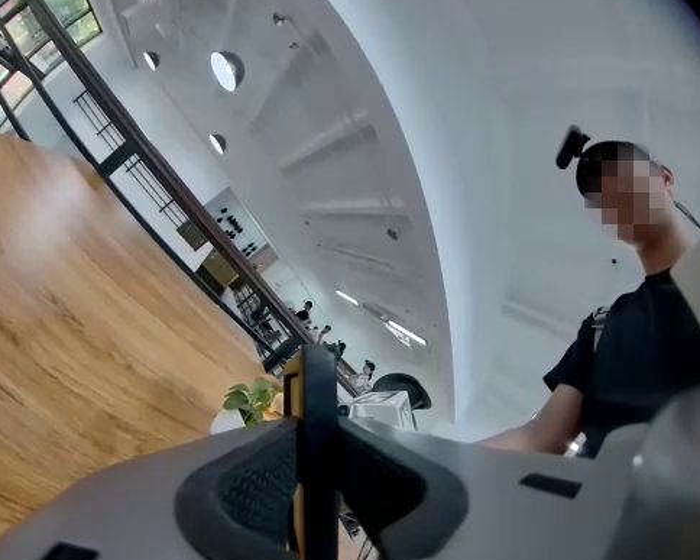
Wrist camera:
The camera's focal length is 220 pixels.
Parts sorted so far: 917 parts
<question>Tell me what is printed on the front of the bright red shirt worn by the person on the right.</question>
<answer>The person on the right is wearing a black shirt, not a bright red one.</answer>
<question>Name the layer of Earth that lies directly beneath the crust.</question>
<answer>The mantle</answer>
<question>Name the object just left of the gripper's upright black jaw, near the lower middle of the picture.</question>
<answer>It is a plant with green leaves.</answer>
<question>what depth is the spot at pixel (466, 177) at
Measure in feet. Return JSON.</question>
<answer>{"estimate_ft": 5.5}</answer>
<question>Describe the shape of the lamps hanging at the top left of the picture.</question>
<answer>Rounded, like domes</answer>
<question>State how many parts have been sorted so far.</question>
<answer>So far, 917 parts have been sorted.</answer>
